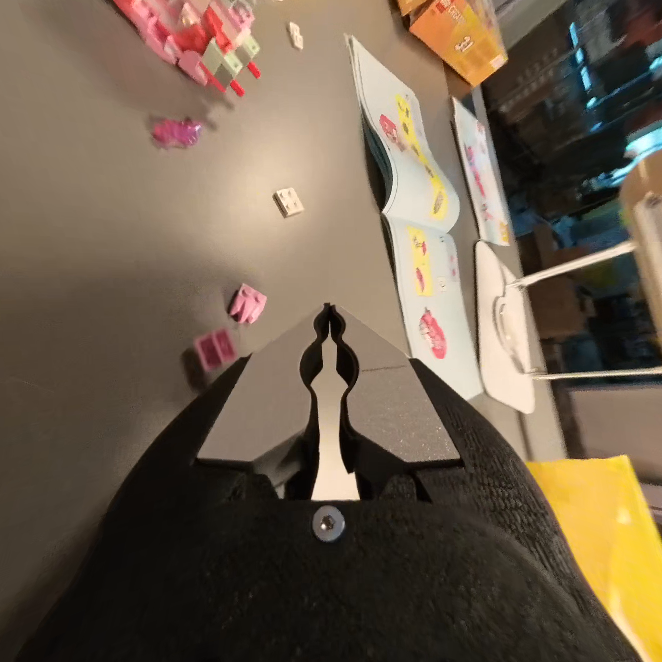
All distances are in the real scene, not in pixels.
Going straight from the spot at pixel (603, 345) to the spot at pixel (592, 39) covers 2.92 m.
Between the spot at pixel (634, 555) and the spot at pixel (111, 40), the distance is 0.55 m.
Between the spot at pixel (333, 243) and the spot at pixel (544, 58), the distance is 3.95 m.
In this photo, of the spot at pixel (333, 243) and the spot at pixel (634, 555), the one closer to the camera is the spot at pixel (333, 243).
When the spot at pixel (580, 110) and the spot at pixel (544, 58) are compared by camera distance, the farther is the spot at pixel (580, 110).
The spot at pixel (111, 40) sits 0.14 m from the camera.
